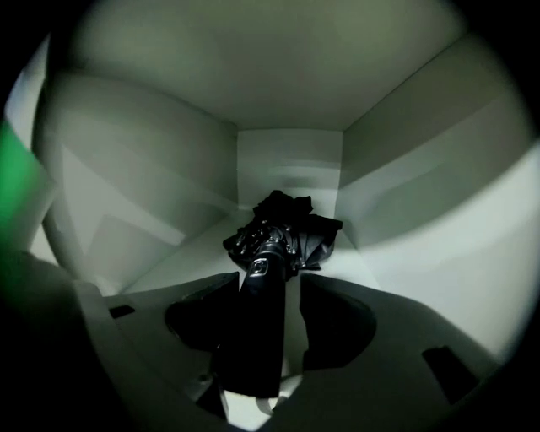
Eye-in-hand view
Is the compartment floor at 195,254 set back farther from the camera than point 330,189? no
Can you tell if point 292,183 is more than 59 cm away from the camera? no
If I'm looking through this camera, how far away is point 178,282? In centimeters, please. around 13.0 cm
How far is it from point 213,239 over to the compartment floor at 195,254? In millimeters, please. around 50 mm
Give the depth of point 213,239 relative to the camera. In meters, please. around 0.229 m
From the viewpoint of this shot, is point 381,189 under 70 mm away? no
